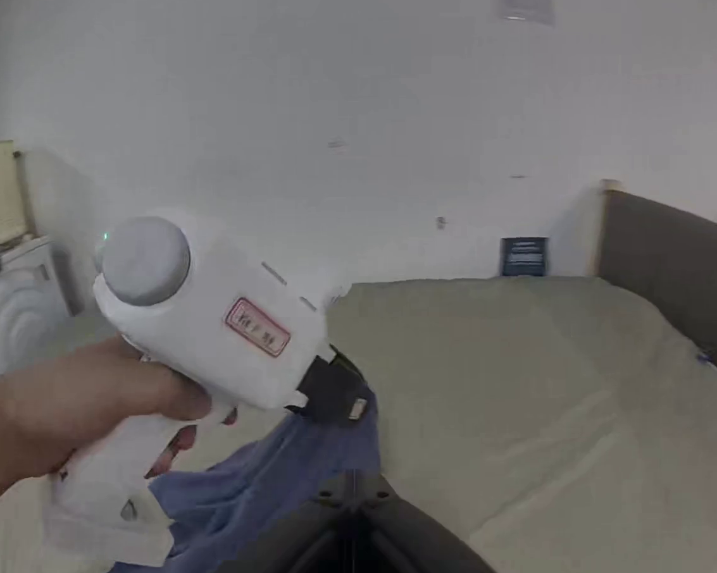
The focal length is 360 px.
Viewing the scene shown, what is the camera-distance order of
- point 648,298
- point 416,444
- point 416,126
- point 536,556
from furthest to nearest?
point 416,126 → point 648,298 → point 416,444 → point 536,556

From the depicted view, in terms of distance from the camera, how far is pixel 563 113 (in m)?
1.014

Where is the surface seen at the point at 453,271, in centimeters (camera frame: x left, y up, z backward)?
(-33.5, 5.8, -124.0)

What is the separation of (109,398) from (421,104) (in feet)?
3.800

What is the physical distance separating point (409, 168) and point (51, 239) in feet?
5.329

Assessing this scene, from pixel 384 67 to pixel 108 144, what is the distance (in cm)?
107.6

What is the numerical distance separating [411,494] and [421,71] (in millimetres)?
1143

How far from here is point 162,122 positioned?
110.5cm

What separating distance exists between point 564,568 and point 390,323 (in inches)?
27.11

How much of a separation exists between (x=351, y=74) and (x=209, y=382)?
1.138m

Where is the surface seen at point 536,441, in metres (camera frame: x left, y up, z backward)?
(-0.279, -0.237, -0.480)

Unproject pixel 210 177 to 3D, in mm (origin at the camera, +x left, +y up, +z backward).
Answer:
(521, 394, -1173)

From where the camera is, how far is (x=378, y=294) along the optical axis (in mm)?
1106

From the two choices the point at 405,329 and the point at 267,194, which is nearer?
the point at 405,329

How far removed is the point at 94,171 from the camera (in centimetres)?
117.4

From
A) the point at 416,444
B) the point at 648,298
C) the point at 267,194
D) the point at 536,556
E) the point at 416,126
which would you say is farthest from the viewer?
the point at 267,194

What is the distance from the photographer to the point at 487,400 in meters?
0.589

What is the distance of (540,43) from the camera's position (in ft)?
3.069

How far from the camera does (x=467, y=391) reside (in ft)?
2.033

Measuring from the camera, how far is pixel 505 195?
1136mm

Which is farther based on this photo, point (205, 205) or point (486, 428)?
point (205, 205)

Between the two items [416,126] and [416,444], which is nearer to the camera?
[416,444]

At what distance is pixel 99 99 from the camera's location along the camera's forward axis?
106.8cm
